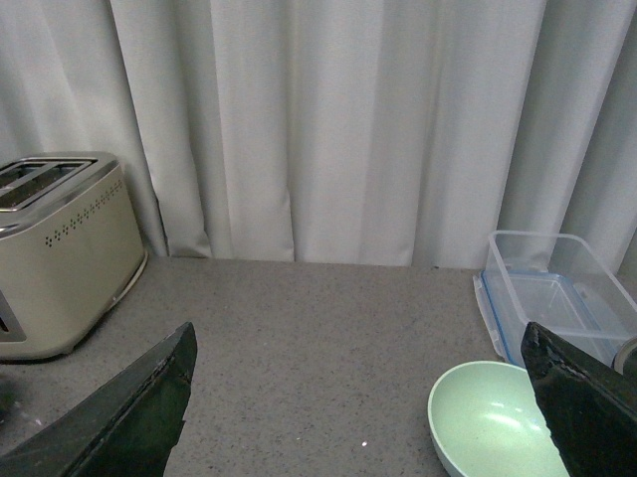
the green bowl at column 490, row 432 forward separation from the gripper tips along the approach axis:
16 centimetres
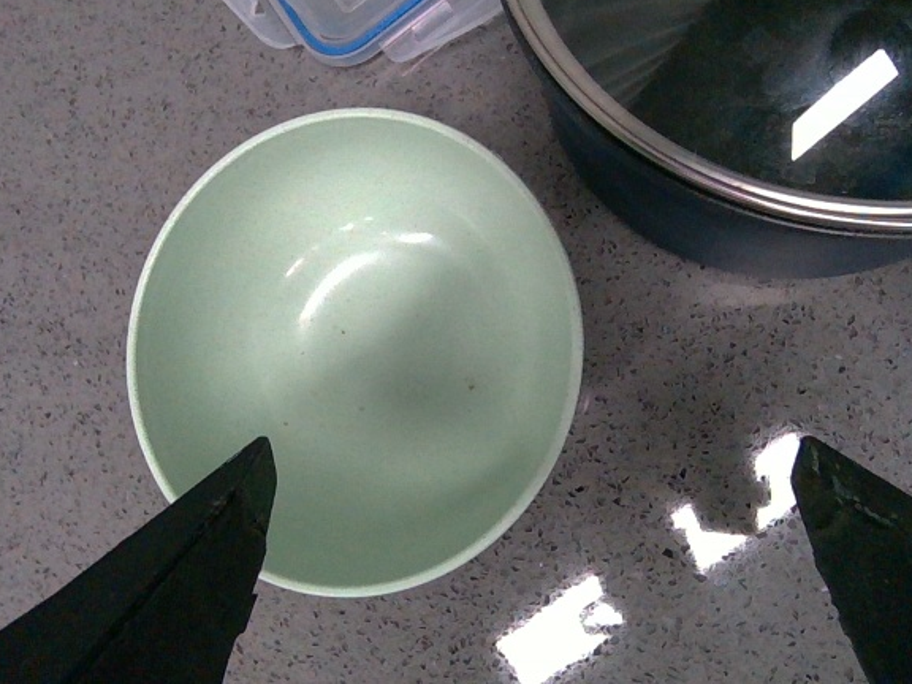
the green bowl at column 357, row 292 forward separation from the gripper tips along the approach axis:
13 centimetres
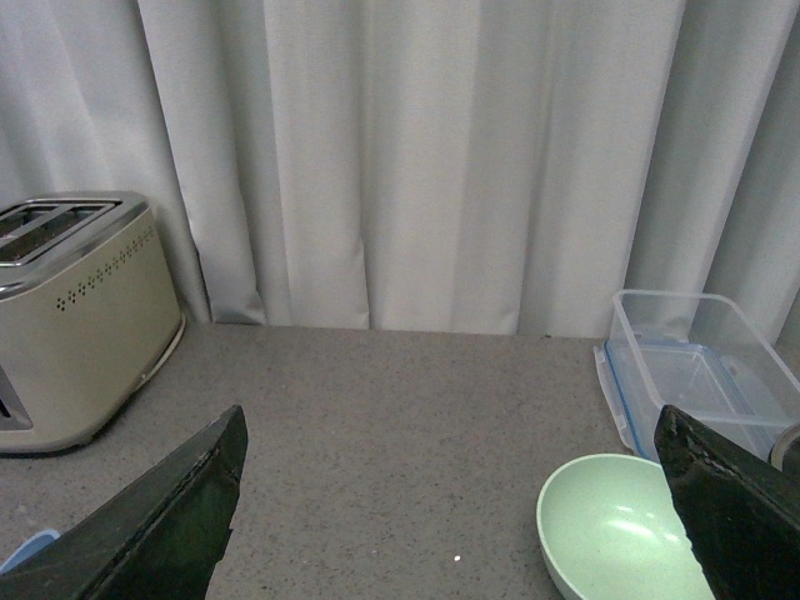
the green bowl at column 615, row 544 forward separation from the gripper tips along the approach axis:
16 centimetres
